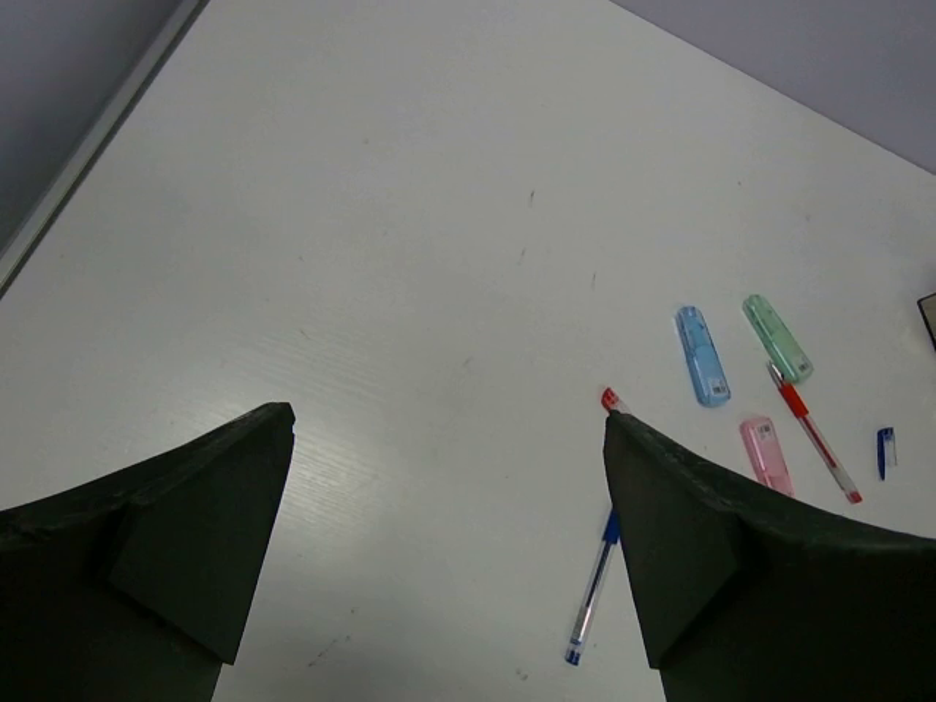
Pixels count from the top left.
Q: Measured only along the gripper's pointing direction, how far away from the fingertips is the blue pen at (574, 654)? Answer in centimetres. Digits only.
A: 0.7
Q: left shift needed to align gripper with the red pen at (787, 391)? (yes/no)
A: No.
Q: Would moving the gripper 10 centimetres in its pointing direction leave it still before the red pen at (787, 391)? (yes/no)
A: Yes.
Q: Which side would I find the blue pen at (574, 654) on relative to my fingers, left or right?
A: right
